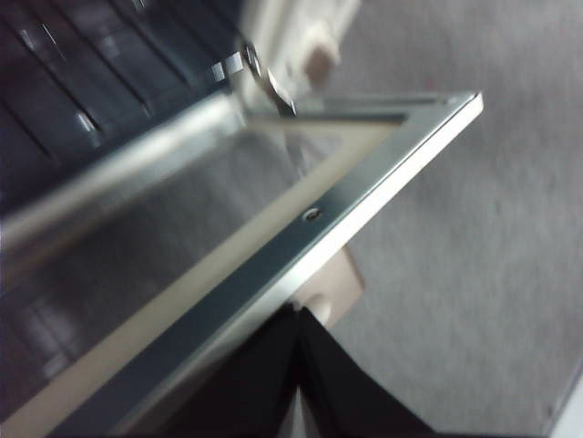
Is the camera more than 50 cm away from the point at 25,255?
No.
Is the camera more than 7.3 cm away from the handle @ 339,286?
Yes.
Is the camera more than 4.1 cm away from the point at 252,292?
Yes.
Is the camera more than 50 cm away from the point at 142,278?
No.
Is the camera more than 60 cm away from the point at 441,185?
No.
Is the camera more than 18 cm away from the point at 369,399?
No.
